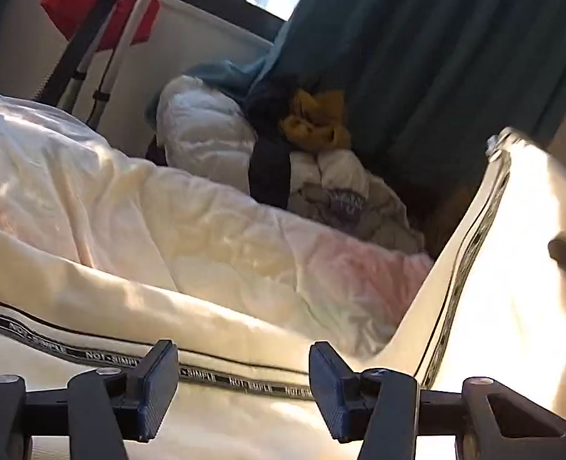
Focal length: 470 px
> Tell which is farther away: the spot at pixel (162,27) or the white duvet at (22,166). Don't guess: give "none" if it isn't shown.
the spot at pixel (162,27)
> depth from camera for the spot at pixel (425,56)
5.6 feet
